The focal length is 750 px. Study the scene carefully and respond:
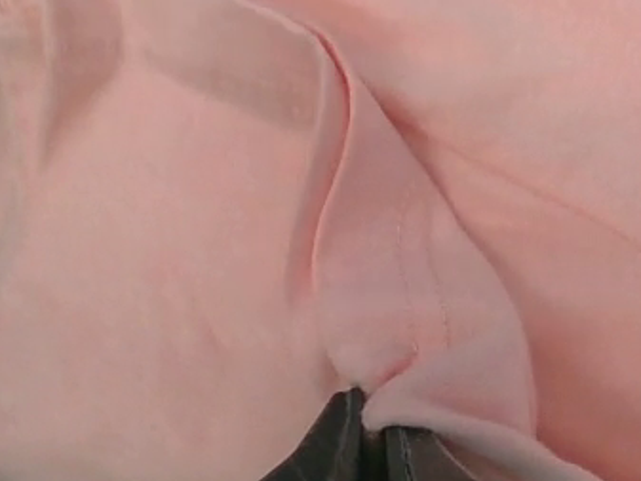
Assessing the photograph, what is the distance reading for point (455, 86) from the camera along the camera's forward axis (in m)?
0.166

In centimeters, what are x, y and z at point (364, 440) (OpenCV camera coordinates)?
(0.8, 3.6, 13.2)

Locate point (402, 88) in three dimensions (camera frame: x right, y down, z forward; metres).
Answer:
(0.019, -0.034, 0.171)

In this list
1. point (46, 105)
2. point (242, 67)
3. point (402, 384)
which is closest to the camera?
point (402, 384)

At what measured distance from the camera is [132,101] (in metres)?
0.197

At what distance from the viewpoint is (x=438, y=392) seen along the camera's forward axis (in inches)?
6.30

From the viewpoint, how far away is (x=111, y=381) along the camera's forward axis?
0.662 feet

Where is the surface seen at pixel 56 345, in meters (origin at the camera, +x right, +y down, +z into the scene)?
(-0.072, 0.029, 0.210)

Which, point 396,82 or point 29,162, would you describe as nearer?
point 396,82

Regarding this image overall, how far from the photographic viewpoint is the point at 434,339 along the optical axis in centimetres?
16.9

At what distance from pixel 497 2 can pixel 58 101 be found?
11.3 centimetres

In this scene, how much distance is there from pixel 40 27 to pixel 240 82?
57 mm

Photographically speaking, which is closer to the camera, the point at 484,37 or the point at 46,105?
the point at 484,37

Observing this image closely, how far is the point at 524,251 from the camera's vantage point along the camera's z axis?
0.166 meters

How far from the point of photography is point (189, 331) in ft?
0.645

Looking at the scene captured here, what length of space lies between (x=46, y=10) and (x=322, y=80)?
3.02 inches

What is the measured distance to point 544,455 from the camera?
0.150m

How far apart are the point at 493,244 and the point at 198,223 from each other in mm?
75

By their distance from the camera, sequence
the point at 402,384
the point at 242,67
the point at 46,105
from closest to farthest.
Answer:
the point at 402,384 → the point at 242,67 → the point at 46,105

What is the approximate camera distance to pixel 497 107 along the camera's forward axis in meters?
0.163

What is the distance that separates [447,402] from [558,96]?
70 millimetres

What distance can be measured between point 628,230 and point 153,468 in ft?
0.436

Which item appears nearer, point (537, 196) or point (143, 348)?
point (537, 196)
